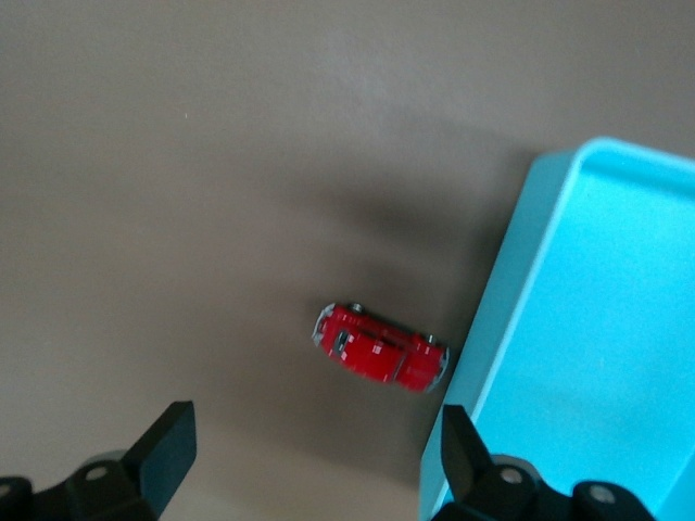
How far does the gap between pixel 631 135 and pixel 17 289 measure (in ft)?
1.772

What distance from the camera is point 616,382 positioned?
14.04 inches

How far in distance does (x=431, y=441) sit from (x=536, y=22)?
347 mm

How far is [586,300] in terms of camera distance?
1.118 ft

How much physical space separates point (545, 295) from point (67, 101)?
16.65 inches

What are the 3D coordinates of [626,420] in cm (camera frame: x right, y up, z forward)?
(24.2, -13.9, 36.5)

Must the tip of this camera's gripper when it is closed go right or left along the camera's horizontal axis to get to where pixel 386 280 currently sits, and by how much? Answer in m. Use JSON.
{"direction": "right", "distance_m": 0.041}

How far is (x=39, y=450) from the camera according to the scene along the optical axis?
44.0 cm

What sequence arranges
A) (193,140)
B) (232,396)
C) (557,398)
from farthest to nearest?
(232,396), (557,398), (193,140)

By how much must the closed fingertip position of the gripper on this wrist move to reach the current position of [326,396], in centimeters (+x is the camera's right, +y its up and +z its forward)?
(-1.1, -6.5, 22.5)

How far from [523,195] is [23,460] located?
22.08 inches

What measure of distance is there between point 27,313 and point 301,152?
0.309 metres

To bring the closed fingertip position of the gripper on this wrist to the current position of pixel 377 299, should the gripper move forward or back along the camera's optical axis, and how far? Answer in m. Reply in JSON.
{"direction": "forward", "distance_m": 0.196}

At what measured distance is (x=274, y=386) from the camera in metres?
0.391

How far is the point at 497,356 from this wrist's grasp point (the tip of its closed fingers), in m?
0.141

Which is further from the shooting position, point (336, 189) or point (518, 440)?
point (518, 440)

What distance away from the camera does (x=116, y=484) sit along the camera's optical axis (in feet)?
0.335

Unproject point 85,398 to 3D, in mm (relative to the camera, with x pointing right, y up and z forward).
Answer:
(-265, -137, 417)

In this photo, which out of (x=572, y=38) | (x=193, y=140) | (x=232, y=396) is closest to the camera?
(x=572, y=38)

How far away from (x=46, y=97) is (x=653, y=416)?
579mm

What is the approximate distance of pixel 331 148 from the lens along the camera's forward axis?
1.082ft

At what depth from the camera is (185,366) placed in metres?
0.395

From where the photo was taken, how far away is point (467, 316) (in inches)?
14.00

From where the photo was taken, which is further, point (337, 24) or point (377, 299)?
point (377, 299)

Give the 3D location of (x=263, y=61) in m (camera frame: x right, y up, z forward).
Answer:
(-0.066, 0.153, 0.318)

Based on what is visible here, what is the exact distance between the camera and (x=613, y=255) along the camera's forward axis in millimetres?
329

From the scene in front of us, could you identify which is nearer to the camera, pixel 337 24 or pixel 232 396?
pixel 337 24
